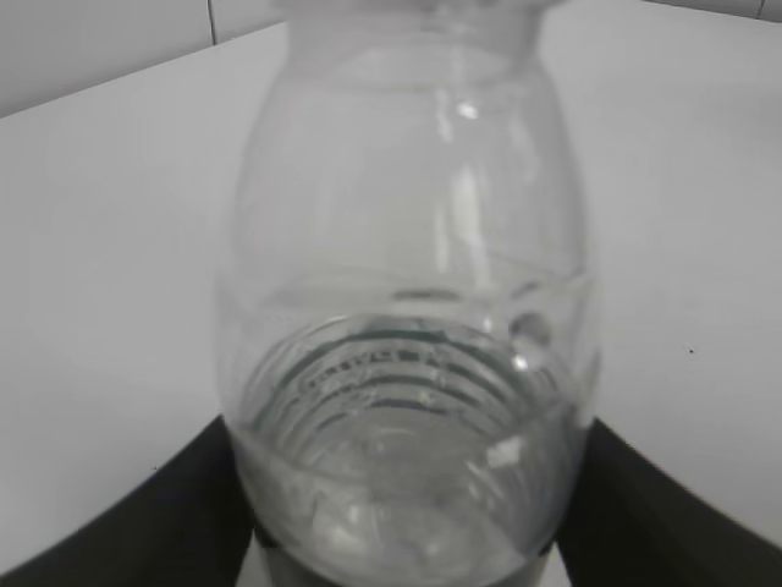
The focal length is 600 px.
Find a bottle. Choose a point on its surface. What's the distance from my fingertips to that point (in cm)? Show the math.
Where the fingertips would meet: pixel (404, 451), depth ≈ 12.0 cm
Bottle: pixel (409, 307), depth ≈ 24.9 cm
Forward = object depth - fingertip depth = 24.9 - 12.0 = 12.9 cm
Right of the fingertips ≈ 0.5 cm
Down from the fingertips ≈ -2.1 cm
Total distance = √(forward² + right² + down²) = √(12.9² + 0.5² + (-2.1)²) = 13.1 cm
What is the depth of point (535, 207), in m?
0.31
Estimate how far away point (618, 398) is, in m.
0.21
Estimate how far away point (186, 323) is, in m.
0.24
